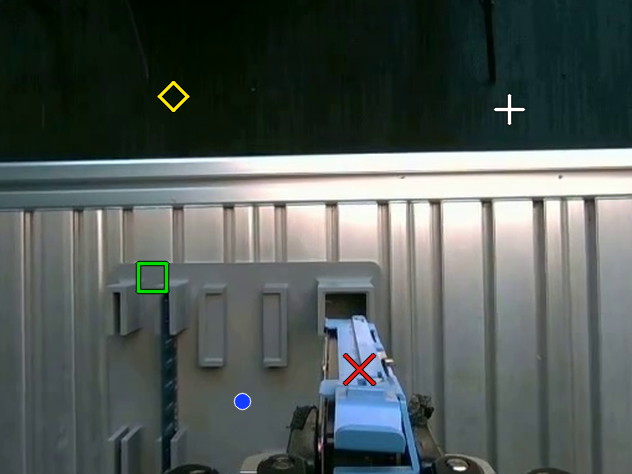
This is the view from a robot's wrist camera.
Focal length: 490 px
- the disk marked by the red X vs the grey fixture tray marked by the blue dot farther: The grey fixture tray
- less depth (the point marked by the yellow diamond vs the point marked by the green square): The point marked by the green square
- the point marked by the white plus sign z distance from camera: 115 centimetres
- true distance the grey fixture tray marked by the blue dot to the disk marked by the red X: 22 centimetres
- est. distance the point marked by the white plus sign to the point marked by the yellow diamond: 81 centimetres
